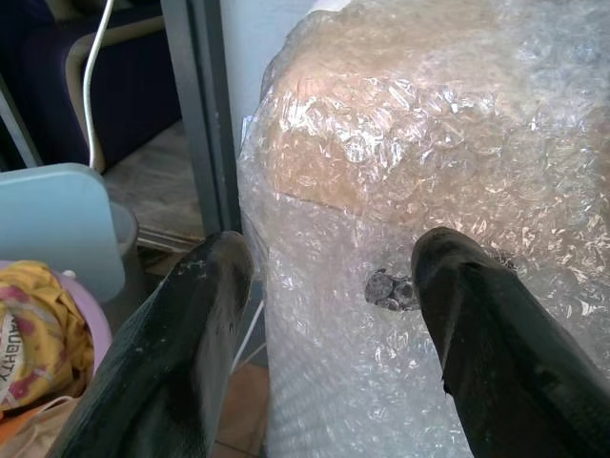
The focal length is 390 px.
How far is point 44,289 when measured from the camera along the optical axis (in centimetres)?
34.7

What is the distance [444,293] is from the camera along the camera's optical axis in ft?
0.28

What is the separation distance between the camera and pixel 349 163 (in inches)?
5.50

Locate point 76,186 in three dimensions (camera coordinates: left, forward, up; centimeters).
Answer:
(26.8, 44.1, 4.6)

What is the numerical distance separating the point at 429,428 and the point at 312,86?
0.16 m

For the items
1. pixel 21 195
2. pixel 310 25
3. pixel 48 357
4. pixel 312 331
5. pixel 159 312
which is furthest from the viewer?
pixel 21 195

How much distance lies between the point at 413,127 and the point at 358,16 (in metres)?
0.06

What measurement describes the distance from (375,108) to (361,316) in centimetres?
8.6

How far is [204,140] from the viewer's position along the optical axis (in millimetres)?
772

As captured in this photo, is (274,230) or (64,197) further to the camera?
(64,197)

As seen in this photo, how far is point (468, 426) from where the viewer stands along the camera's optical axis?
0.07m

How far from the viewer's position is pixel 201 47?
0.67 m

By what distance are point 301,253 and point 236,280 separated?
79 mm

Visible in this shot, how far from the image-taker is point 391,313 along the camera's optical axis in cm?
15.6

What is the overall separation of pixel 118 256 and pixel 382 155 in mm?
461

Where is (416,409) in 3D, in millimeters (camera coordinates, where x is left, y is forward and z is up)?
(-49, 172, -83)

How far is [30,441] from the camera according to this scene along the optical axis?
0.25 meters

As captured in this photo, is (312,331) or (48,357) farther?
(48,357)

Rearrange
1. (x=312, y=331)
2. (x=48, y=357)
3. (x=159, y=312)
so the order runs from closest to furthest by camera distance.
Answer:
(x=159, y=312)
(x=312, y=331)
(x=48, y=357)

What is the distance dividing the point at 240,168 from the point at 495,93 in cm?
10.8

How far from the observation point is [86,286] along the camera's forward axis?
48.7 centimetres

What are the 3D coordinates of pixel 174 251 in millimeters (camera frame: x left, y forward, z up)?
(377, 1081, -71)

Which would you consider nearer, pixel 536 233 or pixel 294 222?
pixel 536 233
